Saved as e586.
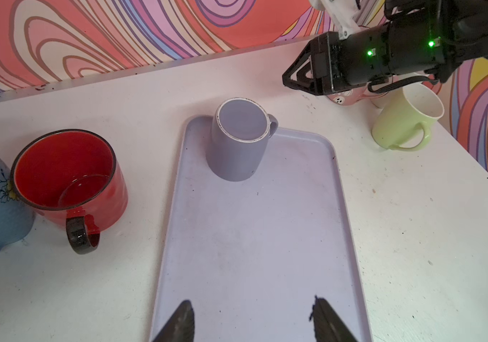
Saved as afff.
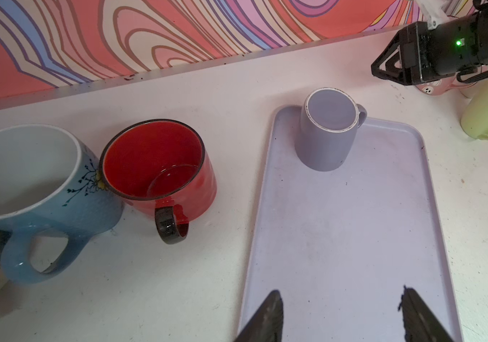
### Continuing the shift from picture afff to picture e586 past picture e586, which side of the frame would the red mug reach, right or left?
left

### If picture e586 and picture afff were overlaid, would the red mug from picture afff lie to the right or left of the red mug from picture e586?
right

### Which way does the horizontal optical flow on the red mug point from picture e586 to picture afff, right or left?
right

